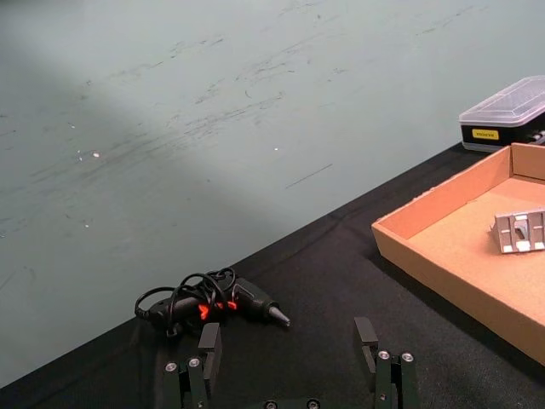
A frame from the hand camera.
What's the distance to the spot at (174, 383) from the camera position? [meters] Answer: 0.145 meters.
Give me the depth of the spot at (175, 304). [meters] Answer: 0.339 meters.
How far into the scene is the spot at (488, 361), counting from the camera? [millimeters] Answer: 221 millimeters.
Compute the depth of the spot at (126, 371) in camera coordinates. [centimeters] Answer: 33.5 centimeters.
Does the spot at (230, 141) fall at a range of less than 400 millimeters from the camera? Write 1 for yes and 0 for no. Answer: 0
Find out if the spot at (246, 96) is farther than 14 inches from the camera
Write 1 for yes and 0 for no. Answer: 1
